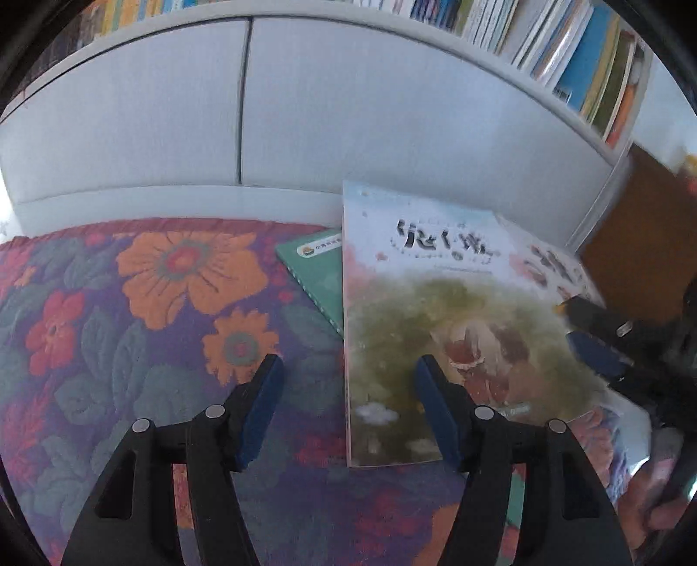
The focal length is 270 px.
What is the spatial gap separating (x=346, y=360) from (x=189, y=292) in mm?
98

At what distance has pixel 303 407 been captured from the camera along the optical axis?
113mm

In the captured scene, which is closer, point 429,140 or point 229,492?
point 229,492

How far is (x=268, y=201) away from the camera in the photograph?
0.22m

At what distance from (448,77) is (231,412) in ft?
0.92

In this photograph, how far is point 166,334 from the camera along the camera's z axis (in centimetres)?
11.8

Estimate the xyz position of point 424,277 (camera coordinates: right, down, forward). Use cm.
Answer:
(5.2, -0.8, 17.0)

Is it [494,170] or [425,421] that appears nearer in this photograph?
[425,421]

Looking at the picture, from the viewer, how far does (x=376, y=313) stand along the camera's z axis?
0.474 feet

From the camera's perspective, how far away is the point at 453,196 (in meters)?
0.27

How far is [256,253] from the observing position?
0.17 metres

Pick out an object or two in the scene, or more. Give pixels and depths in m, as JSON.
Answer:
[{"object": "cabinet doors", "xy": [331, 109], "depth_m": 0.197}, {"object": "rug", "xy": [144, 331], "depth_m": 0.115}, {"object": "rabbit-hill book", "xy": [418, 314], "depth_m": 0.149}, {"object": "thin book", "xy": [318, 270], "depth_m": 0.166}]

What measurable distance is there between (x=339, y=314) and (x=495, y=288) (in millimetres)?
119

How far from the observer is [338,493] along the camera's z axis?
0.09 m

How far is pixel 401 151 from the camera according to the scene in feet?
0.76

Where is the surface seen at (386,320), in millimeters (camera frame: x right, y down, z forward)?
(22, 16, 142)

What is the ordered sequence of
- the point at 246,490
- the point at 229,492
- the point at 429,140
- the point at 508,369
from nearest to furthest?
1. the point at 229,492
2. the point at 246,490
3. the point at 508,369
4. the point at 429,140

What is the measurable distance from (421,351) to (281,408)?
2.95 inches
